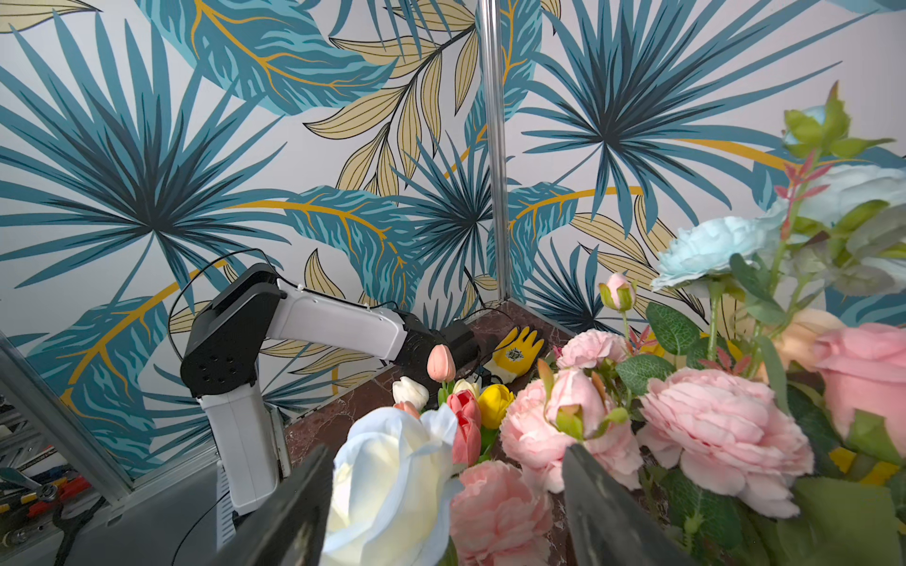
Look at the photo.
If you stood where the camera is, facing the same way, which way, right or left, would you turn your head to look straight at the pink peony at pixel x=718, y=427? right
Suppose one were moved onto the camera's line of sight to the other, both keeping their distances. Which of the pale pink bloom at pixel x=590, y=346 or the pink peony would do the blocking? the pink peony
Does dragging the pale pink bloom rightward take it away from the middle of the image? yes
If the camera pans right, does the pale pink bloom leave the frame earlier or later than whatever is at the centre right now? later
Taking x to grow rightward, would the offset dx = x_centre - x_object for the pink peony be positive or negative? negative
